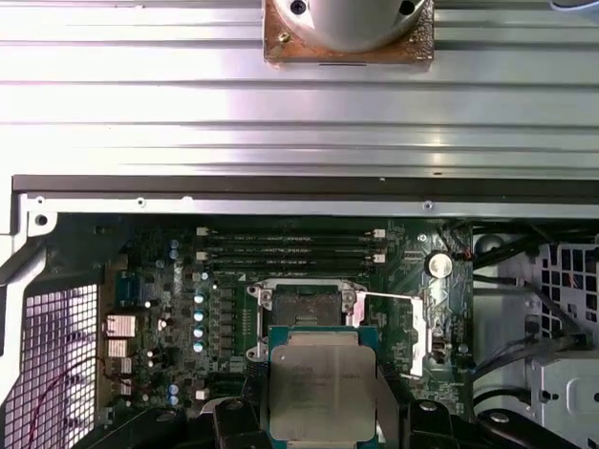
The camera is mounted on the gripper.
Estimate the distance between the camera and point <399, 110>. I need it in centimetres. Roughly is fine. Don't use digits.
Thirty-six centimetres
From where this photo was taken, how far away is point <577, 182>, in centimetres? Roughly is fine. Don't use digits.
Eighteen centimetres
What depth does the camera see point <554, 380> at, in centimetres? Roughly is fine. Don't use digits.
Twenty-four centimetres
Measure how far point <181, 77> and point <577, 182> are from each other. I need it in centimetres. Roughly is fine. Don't use digits.
Thirty-three centimetres
Which one is farther, camera-wise: point <506, 201> or point <209, 50>?
Point <209, 50>
